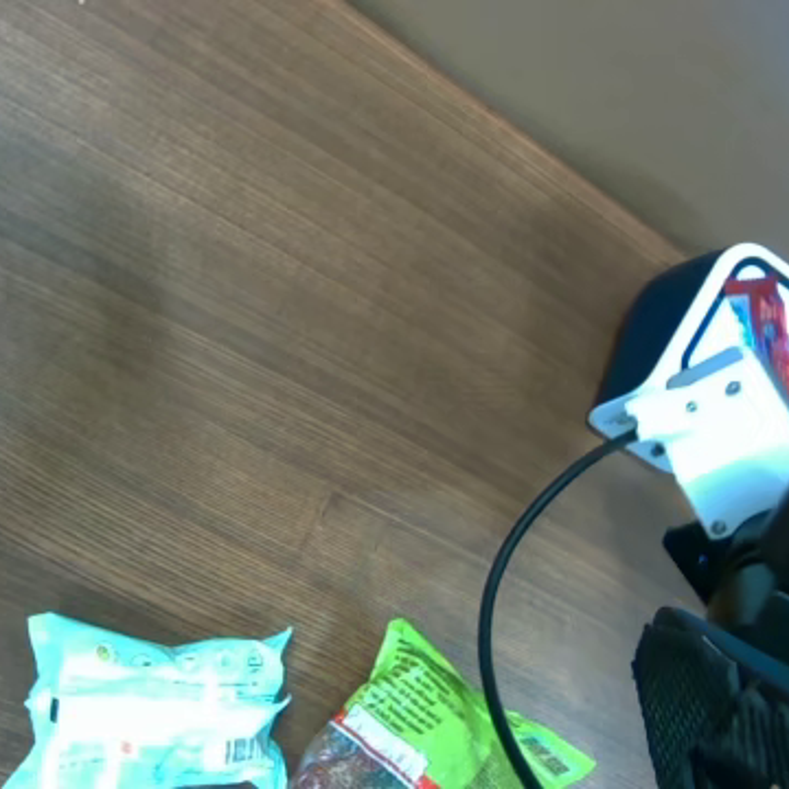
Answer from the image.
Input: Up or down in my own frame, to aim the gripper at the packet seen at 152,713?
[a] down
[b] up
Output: a
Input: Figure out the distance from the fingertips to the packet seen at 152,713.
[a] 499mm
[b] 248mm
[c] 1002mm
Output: b
